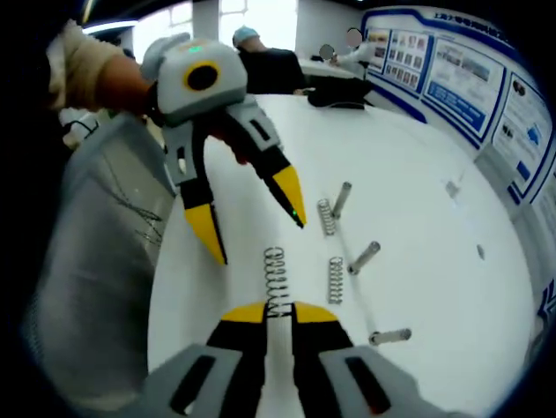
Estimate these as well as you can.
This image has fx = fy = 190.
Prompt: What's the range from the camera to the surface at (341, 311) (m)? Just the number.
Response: 0.17

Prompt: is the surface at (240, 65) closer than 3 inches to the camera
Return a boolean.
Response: false

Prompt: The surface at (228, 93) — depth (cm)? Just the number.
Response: 13

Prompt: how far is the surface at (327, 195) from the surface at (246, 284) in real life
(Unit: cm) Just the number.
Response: 17

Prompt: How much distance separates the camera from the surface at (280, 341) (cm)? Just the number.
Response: 15

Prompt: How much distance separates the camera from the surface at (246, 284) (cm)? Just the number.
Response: 19

